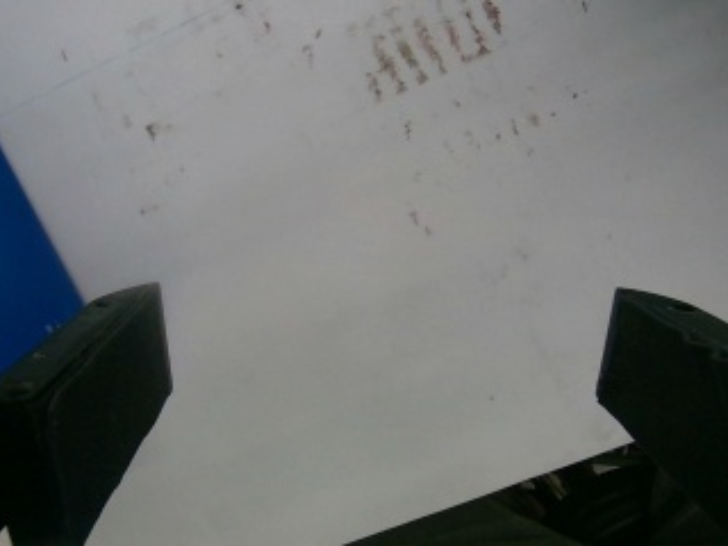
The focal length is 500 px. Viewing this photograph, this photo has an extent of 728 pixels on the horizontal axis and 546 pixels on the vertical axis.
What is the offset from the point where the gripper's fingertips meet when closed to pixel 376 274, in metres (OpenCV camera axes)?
(0.004, -0.007, 0.151)

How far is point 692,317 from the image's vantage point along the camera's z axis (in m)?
0.084

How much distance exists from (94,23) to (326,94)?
0.124 meters

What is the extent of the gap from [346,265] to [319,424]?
0.302ft

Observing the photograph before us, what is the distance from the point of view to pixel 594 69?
9.83 inches

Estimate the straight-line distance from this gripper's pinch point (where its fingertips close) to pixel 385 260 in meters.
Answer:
0.150

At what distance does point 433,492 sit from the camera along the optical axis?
0.934 feet

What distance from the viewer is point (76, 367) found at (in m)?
0.066

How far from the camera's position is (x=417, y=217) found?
0.260m

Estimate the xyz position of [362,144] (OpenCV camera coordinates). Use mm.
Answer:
(-1, -66, 254)

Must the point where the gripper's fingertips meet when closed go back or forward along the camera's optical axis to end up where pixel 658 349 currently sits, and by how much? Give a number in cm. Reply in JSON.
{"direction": "back", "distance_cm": 3.1}

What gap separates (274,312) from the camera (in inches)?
10.51

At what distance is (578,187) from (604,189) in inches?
0.50

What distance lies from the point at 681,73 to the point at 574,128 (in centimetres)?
5.6

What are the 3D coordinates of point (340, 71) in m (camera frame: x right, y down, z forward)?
(-0.013, -0.101, 0.248)

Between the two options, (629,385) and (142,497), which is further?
(142,497)

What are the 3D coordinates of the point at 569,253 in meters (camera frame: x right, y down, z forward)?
(0.106, -0.010, 0.264)

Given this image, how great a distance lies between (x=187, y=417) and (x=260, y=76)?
19.1 cm

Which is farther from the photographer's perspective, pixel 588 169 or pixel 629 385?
pixel 588 169

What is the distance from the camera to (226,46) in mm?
245

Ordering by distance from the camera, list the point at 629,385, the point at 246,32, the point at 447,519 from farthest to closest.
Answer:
the point at 447,519 → the point at 246,32 → the point at 629,385

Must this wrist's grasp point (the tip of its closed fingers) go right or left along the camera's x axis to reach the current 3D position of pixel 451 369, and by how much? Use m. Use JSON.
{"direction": "right", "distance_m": 0.045}

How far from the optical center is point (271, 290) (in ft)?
0.869

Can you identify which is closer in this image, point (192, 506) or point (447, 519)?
point (192, 506)

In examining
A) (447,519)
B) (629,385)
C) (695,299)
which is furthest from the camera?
(447,519)

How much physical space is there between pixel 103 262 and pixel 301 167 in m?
0.121

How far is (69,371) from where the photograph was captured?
6.5 centimetres
